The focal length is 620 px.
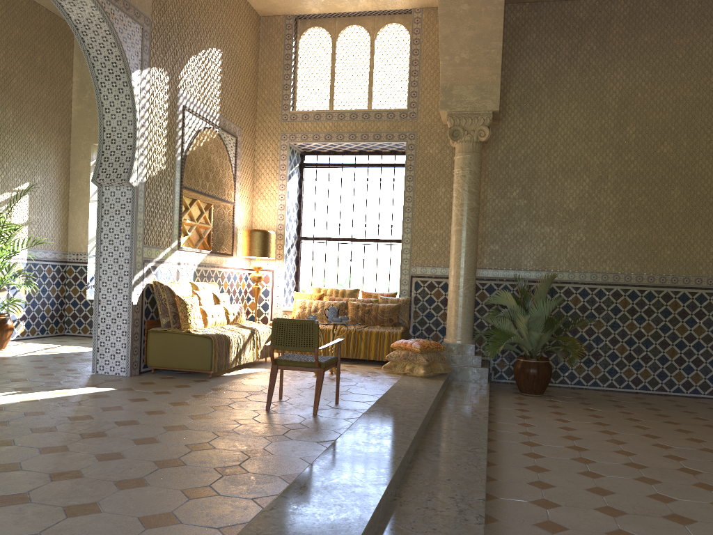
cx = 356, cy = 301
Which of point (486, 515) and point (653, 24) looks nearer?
point (486, 515)

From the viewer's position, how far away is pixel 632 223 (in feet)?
42.8

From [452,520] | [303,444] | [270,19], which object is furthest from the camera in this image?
[270,19]

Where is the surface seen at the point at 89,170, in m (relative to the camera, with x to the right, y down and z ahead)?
(-6.86, -3.38, 15.83)

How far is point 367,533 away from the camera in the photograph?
440 cm

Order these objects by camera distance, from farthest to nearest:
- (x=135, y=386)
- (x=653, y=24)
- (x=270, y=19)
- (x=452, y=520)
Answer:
(x=270, y=19) > (x=653, y=24) > (x=135, y=386) > (x=452, y=520)

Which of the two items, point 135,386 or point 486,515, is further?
point 135,386

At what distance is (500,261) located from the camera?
13.7m

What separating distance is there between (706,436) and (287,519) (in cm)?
760

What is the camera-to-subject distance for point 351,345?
1302 centimetres

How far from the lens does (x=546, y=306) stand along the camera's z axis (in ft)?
39.0

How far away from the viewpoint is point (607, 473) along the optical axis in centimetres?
714

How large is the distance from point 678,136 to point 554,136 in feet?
8.10

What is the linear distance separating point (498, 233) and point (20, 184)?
36.2 feet

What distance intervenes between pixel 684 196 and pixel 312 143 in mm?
8200

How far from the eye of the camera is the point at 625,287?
13107 millimetres

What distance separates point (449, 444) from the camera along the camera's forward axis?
7438mm

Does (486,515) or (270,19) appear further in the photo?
(270,19)

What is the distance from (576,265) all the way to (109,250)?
9.36m

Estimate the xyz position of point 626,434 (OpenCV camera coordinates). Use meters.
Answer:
(4.03, 1.97, 9.20)

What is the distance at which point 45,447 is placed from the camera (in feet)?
19.3

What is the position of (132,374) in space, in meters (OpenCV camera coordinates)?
(-3.71, 1.20, 10.23)

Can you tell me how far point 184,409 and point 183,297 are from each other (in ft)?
10.1
